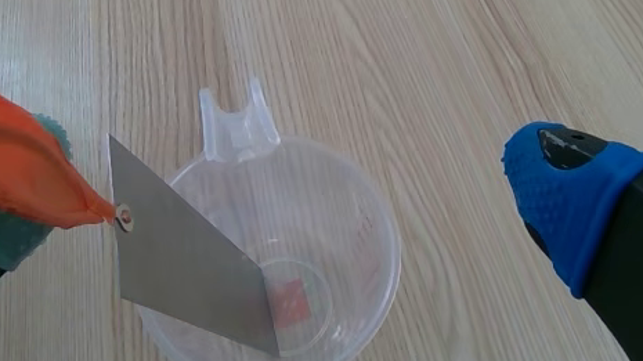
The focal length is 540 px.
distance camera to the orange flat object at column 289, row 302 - 0.265 metres.
